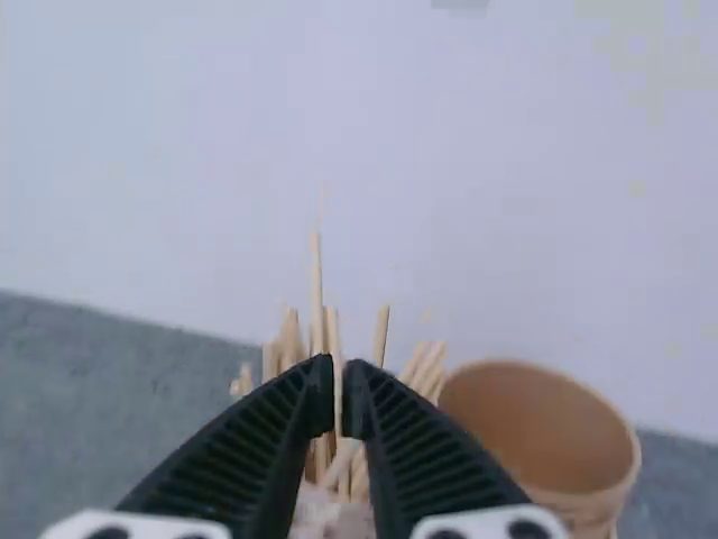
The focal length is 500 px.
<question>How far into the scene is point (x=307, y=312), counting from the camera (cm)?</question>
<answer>Point (x=307, y=312) sits about 48.5 centimeters away.</answer>
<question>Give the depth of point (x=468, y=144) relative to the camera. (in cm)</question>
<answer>Depth: 39.9 centimeters.</answer>
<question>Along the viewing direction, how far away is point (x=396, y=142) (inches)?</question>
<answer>15.9 inches from the camera.</answer>
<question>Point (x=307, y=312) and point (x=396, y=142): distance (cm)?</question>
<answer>Somewhere around 18.3 centimeters.</answer>
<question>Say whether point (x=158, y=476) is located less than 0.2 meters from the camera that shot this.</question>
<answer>Yes</answer>
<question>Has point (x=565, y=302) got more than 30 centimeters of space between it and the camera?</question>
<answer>Yes</answer>
